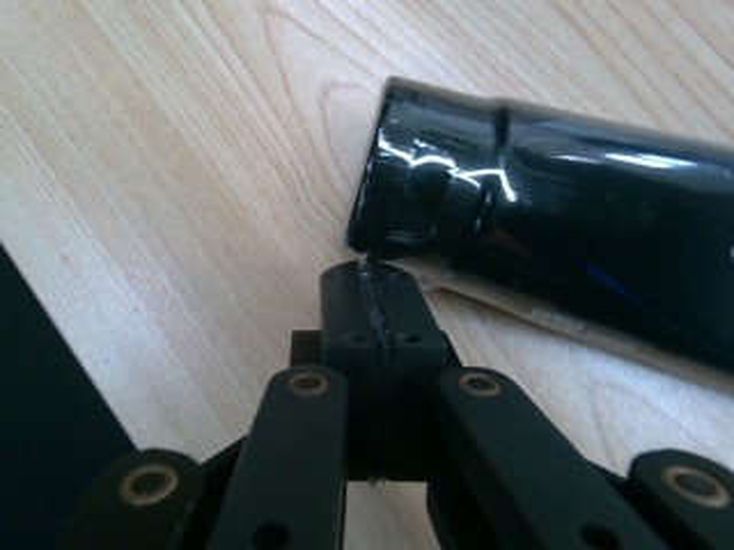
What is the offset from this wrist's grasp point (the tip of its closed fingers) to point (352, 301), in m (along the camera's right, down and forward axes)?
(-0.001, -0.002, -0.024)

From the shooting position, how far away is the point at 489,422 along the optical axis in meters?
0.065

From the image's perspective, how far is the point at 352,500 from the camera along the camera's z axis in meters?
0.127

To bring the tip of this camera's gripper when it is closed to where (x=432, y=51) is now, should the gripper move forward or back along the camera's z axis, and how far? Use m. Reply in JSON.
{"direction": "forward", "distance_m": 0.018}

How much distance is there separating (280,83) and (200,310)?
0.212 feet

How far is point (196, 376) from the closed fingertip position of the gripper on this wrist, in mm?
51

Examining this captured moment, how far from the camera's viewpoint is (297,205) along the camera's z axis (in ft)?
0.427

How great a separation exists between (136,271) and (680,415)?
5.56 inches

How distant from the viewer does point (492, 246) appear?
0.344ft

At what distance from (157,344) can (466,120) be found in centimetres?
9.6

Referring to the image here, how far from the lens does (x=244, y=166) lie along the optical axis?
13.1 cm

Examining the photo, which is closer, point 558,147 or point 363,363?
point 363,363

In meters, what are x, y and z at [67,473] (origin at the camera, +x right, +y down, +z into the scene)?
(-0.083, 0.055, 0.131)

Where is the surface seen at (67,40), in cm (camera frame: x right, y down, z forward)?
(-8.6, -6.8, 13.5)

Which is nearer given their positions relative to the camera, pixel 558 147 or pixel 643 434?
pixel 558 147

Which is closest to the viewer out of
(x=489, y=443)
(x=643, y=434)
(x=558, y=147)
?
(x=489, y=443)

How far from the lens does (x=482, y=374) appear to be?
3.00 inches

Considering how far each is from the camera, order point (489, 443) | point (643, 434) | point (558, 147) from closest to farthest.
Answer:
point (489, 443) → point (558, 147) → point (643, 434)

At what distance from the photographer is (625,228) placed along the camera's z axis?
10.2cm

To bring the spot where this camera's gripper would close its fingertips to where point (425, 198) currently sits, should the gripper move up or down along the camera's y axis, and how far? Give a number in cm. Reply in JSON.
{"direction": "up", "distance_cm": 2.2}

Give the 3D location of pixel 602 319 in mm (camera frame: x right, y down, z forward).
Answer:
(48, 9, 108)

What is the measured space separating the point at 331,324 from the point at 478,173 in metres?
0.045

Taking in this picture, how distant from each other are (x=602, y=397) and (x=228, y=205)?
10.5cm

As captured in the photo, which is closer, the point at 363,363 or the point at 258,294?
the point at 363,363

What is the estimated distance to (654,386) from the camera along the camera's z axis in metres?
0.125

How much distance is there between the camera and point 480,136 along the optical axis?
103 millimetres
